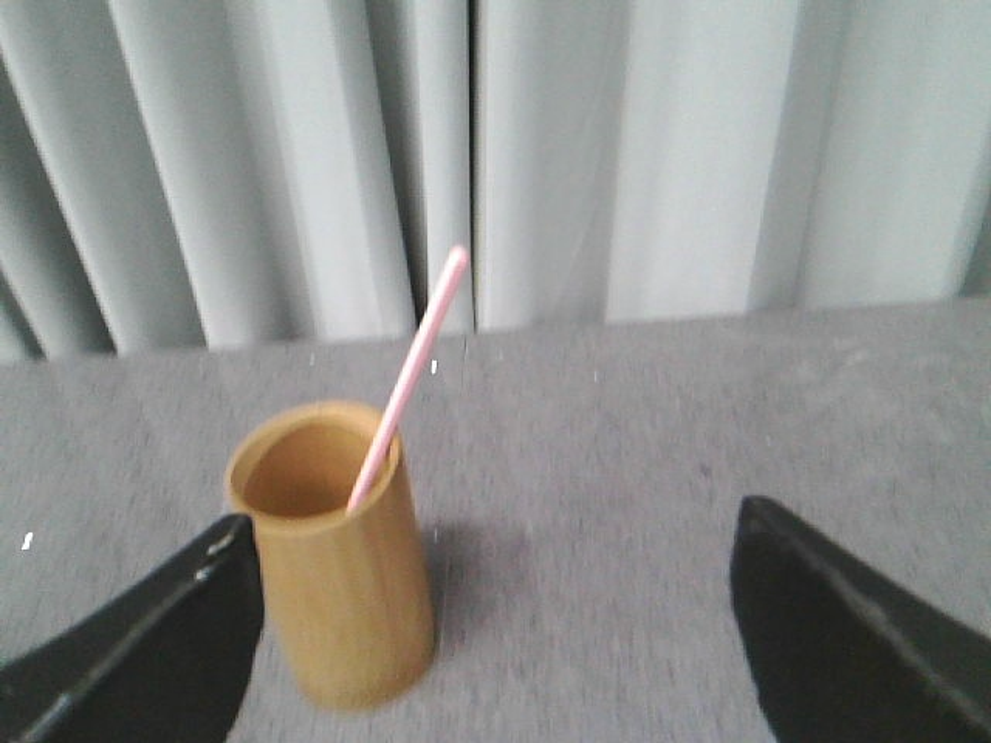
fingertips → the chopstick (m): 0.227
forward gripper travel left to the bamboo cup (m): 0.167
the bamboo cup side-to-side offset relative to the gripper (m): left: 0.071
